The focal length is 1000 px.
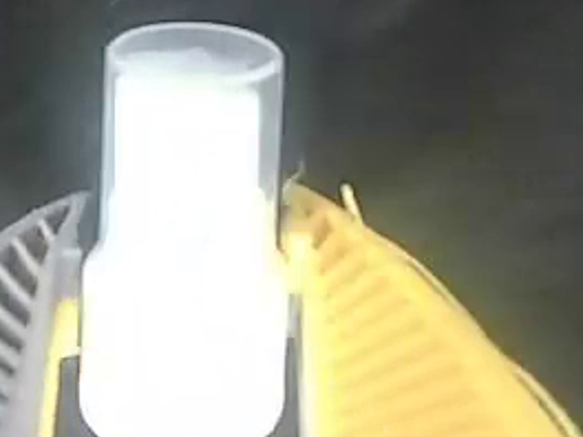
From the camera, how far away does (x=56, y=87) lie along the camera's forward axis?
4.68 inches

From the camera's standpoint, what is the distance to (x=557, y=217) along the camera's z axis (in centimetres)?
13.6

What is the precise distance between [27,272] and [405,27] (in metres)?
0.052

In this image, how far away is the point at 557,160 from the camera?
13.1 cm

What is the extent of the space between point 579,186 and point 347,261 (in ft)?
0.121

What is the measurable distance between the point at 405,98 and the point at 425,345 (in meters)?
0.034

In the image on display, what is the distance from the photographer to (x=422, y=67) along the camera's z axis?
0.123 metres

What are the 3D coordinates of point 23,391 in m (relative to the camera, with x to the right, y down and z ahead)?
(-0.026, 0.017, 0.099)

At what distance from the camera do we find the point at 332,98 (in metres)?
0.124

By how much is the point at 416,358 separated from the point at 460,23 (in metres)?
0.041

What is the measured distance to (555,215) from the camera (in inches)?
5.35

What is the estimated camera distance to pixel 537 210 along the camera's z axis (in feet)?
0.444

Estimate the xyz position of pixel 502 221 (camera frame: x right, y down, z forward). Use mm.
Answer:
(28, 0, 136)

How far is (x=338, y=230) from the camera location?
119 millimetres

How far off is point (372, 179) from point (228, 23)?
1.13 inches

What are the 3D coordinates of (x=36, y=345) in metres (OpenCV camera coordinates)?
(-0.026, 0.013, 0.104)

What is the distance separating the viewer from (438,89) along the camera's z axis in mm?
124
